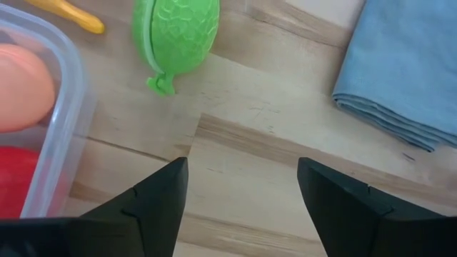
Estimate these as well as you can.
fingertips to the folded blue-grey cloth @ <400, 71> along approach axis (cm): 9.1
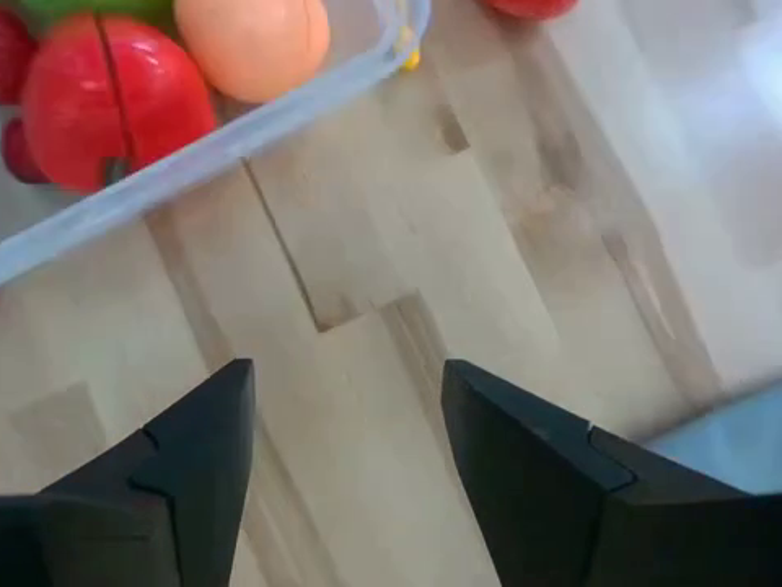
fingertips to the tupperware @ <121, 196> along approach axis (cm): 3.9
